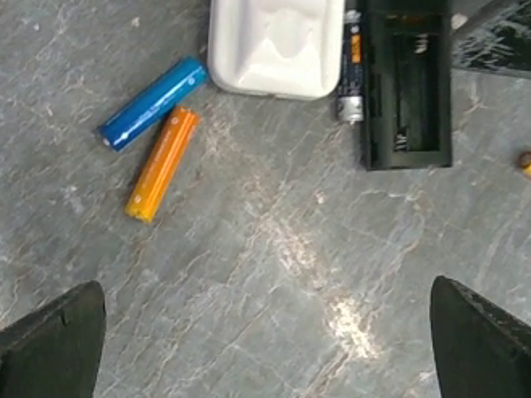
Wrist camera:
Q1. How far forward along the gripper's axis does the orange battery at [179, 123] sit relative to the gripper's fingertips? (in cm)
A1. about 8.9 cm

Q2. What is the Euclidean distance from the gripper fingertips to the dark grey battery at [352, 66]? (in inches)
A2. about 5.0 in

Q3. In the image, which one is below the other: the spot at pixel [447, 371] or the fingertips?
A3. the spot at pixel [447, 371]

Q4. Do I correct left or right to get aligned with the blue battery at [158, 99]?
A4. left

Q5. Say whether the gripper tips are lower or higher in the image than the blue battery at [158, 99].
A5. lower

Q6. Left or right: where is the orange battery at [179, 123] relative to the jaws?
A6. left

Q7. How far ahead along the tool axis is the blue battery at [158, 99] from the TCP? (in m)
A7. about 0.093 m

